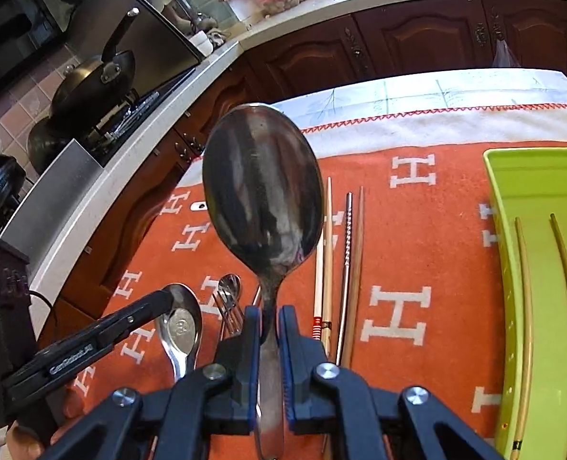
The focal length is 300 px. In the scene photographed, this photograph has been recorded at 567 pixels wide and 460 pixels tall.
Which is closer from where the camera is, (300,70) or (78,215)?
(78,215)

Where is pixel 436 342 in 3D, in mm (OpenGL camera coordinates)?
(103, -74, -166)

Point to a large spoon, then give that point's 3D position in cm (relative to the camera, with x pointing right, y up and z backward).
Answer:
(263, 190), at (-0.7, 1.4, -10.4)

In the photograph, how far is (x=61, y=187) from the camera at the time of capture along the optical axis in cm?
39.7

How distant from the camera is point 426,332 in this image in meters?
0.174

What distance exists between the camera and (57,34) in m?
0.621

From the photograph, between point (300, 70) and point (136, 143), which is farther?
point (300, 70)

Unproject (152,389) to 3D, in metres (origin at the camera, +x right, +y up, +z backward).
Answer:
(-0.128, -0.158, -0.237)

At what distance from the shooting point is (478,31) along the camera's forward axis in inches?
19.71

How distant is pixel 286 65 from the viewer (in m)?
0.789

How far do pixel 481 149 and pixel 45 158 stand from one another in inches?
42.60

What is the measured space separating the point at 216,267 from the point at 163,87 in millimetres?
735

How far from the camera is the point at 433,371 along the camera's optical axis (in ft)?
0.507

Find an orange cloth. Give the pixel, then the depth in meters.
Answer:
(435,205), 0.233 meters

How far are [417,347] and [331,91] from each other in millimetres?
433

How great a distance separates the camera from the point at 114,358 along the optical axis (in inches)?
11.25

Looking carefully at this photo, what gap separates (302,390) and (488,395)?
145 mm

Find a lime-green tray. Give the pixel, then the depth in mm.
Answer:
[507, 176], 185 mm

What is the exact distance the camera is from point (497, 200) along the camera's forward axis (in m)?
0.156

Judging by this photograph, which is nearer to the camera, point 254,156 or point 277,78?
point 254,156
